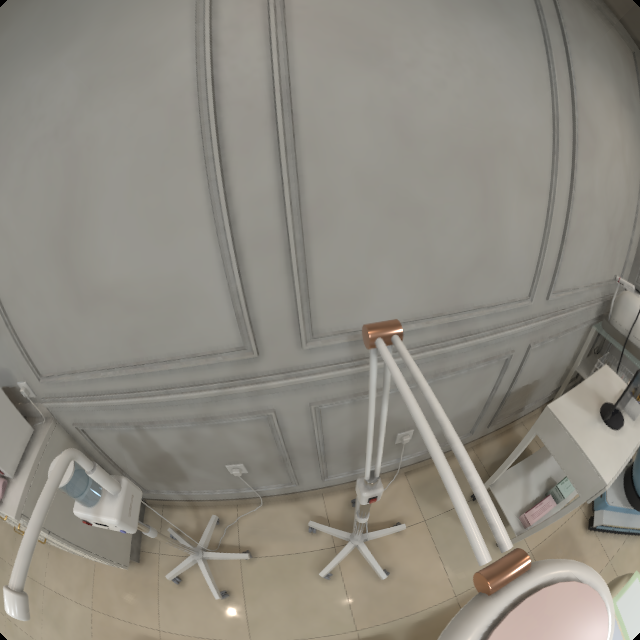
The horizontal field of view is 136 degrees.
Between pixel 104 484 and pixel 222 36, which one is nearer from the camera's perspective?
pixel 222 36

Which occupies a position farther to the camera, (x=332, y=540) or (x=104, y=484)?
(x=332, y=540)

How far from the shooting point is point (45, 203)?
1.236 feet

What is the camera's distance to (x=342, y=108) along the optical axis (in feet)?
1.466

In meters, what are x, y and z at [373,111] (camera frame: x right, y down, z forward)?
(0.117, -0.455, 0.458)

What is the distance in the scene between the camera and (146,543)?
952 mm

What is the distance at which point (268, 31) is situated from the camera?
319 mm

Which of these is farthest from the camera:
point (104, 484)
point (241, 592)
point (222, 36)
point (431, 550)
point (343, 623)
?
point (431, 550)

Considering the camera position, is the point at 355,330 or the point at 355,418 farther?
the point at 355,418

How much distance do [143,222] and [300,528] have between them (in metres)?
1.514

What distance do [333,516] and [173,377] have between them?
1.135 meters

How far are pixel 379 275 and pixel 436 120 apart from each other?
1.419 feet

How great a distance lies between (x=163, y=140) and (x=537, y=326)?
1.439 metres

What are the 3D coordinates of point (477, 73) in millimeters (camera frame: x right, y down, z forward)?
(413, -647, 405)

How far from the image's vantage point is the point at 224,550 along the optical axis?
1.006 m

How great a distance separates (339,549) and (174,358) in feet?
4.035

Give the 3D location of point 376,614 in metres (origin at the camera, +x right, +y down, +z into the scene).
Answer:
(0.264, 1.374, 0.691)

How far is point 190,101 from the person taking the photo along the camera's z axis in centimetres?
37.7

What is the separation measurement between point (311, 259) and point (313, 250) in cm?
2.3

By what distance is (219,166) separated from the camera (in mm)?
459

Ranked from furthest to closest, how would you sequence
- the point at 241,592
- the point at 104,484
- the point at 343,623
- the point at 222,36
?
the point at 241,592
the point at 343,623
the point at 104,484
the point at 222,36

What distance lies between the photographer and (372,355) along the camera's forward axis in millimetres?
385

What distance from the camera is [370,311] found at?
2.398ft
